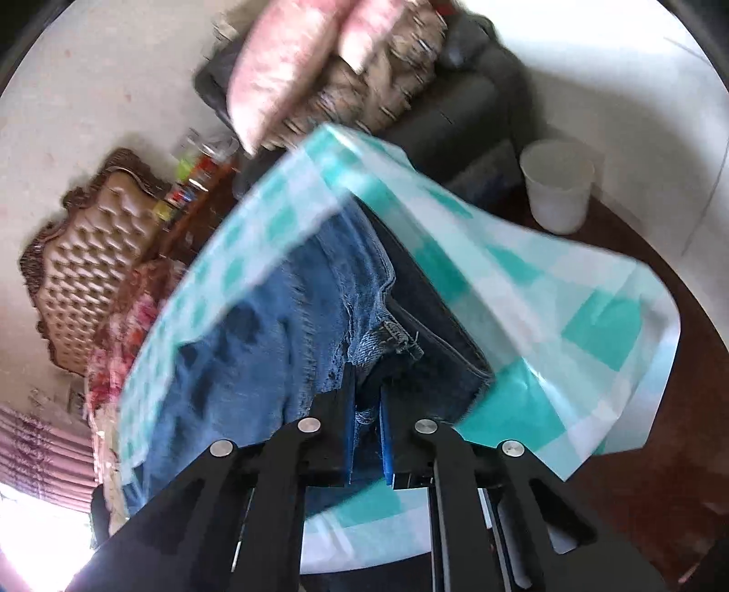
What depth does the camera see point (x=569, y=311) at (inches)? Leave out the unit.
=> 6.6
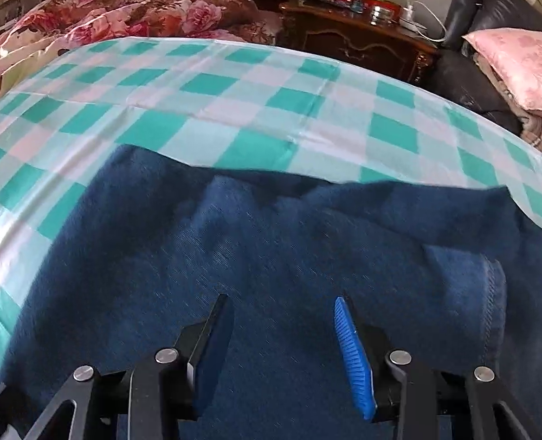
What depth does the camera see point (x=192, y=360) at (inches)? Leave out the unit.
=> 2.9
